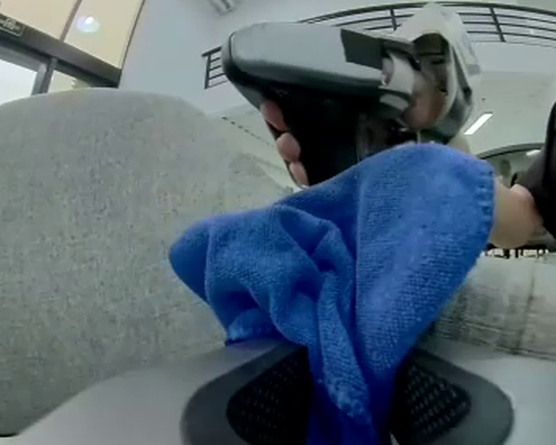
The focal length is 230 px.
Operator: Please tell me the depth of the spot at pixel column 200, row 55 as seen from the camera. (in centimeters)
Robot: 367
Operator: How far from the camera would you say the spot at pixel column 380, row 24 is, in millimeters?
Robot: 2514
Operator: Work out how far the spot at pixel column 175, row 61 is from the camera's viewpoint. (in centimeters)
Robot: 331
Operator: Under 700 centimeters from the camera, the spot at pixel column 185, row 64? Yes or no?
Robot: yes
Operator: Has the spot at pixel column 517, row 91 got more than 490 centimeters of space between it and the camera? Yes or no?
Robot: no
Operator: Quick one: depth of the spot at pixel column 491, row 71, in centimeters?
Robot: 194
